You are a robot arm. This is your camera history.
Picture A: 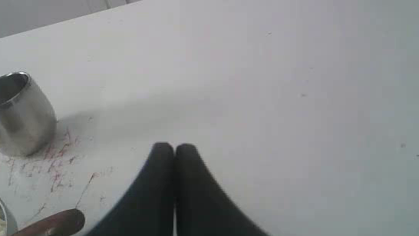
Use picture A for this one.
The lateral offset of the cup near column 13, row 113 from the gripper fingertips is 16.2 centimetres to the left.
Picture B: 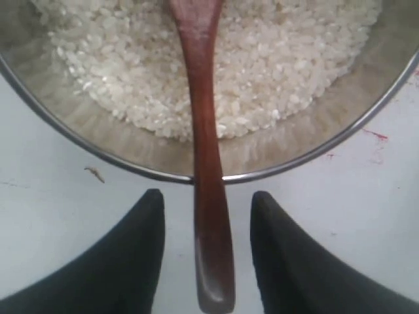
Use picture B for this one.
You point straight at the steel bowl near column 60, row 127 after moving 4.8 centimetres to the left and 3.9 centimetres up.
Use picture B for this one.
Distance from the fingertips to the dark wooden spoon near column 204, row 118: 4.2 centimetres.
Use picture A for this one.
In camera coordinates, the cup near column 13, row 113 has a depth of 39.5 centimetres.
